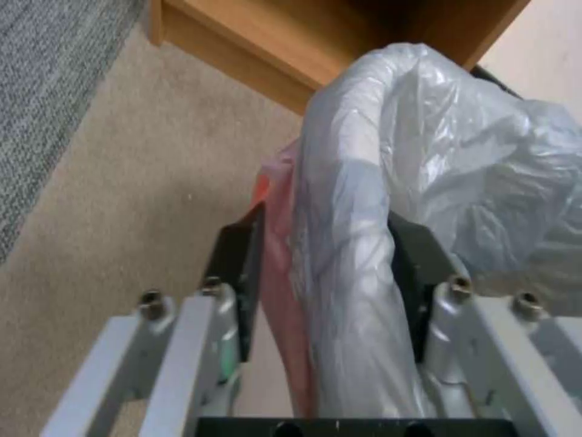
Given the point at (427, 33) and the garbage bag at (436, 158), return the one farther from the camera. point at (427, 33)
